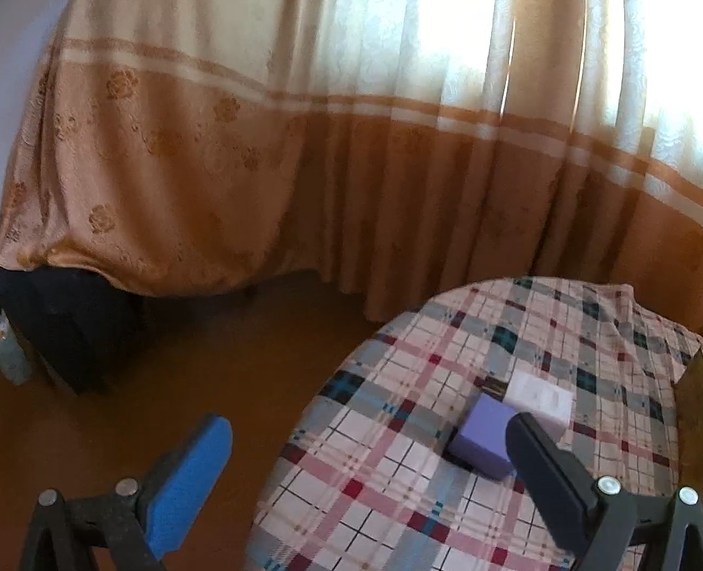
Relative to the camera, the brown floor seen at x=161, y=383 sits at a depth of 913 mm.
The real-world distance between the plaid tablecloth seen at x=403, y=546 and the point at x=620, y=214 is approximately 616 mm.
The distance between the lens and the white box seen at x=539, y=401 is 170 mm.
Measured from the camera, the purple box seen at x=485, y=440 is 148 mm away.
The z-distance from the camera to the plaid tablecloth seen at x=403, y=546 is 111 mm.
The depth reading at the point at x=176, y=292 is 880 mm.
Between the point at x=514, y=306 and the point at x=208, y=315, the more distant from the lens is the point at x=208, y=315.
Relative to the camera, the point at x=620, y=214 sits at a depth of 439 mm.
